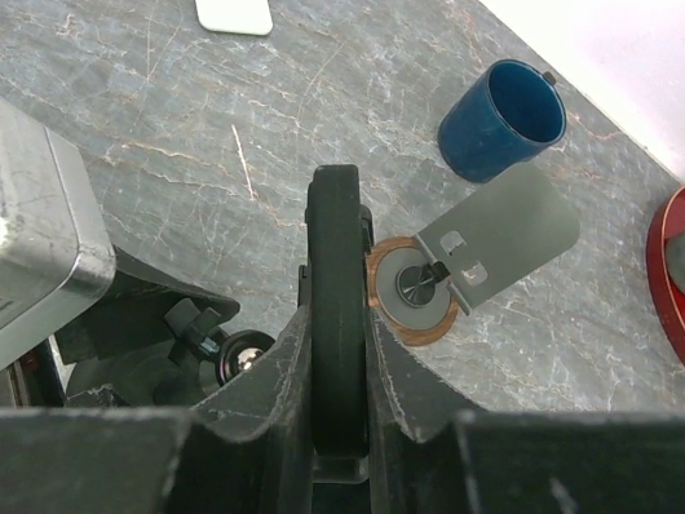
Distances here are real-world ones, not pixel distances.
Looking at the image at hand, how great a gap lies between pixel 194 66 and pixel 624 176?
0.500 meters

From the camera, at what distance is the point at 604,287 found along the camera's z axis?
1.705 ft

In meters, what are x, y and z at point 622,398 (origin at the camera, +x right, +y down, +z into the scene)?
(0.267, 0.135, 0.479)

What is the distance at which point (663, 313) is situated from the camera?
0.529 metres

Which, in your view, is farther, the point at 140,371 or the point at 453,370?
the point at 453,370

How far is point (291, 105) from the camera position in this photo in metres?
0.445

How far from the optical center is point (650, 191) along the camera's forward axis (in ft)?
1.992

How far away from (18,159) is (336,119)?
38.7cm

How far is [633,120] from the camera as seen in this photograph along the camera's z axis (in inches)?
24.93

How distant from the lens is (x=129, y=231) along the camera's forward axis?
0.355 m

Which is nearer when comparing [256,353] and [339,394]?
[339,394]

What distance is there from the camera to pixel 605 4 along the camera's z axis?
1.853 ft

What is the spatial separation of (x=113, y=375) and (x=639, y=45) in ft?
2.108

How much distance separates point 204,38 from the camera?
433mm

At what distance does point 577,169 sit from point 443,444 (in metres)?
0.598

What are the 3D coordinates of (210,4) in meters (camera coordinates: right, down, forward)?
(-0.117, -0.222, 0.438)

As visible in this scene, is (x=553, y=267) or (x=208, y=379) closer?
(x=208, y=379)
